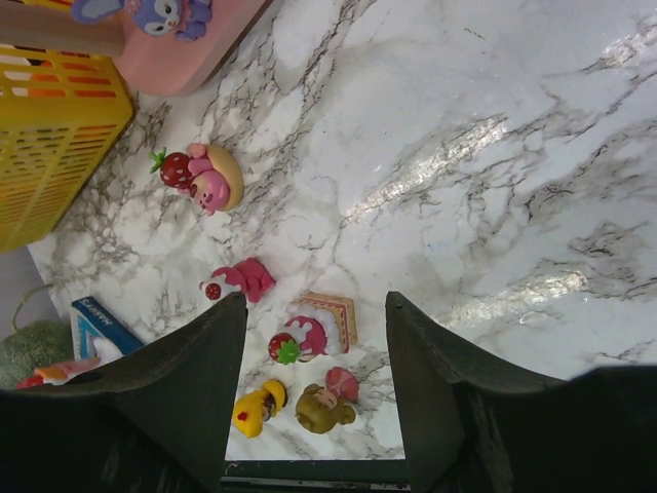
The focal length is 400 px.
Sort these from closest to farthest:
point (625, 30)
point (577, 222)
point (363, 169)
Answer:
1. point (625, 30)
2. point (577, 222)
3. point (363, 169)

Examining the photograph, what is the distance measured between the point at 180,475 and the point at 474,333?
0.22m

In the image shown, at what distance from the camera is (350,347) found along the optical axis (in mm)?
334

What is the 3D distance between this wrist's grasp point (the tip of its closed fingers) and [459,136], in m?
0.15

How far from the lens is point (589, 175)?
206mm

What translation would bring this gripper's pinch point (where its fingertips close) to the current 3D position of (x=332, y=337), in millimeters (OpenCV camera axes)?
(7, 47, 152)

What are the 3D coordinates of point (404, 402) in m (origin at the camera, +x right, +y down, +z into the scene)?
(0.020, 0.043, 0.111)

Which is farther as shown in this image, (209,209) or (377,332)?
(209,209)

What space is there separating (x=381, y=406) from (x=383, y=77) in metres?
0.25

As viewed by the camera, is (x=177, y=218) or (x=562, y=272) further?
(x=177, y=218)

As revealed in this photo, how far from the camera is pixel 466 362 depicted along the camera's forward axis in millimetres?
82

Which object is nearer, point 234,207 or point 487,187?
point 487,187

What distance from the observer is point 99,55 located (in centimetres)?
40.1

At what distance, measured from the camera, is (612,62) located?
0.19 meters

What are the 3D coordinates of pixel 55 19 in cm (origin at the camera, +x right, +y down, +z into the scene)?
(-21.8, -18.2, 31.6)

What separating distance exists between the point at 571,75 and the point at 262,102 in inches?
8.48

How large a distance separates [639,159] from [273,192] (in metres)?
0.25

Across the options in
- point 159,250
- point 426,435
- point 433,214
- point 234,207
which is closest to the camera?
point 426,435

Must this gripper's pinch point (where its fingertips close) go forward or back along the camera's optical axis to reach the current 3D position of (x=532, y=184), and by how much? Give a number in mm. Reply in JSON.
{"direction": "forward", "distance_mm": 74}

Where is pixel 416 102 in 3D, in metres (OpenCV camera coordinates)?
(0.053, -0.091, 0.249)

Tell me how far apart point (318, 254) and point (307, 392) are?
11.4 cm

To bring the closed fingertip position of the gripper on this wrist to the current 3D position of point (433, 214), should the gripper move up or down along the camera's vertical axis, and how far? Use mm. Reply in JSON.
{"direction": "up", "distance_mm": 42}

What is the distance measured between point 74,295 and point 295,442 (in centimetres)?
48.0

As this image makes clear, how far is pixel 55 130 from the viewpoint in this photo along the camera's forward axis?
368 mm

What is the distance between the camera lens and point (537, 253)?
23.1cm

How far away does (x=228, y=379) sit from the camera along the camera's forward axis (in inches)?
4.74

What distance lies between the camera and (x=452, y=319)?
274 millimetres
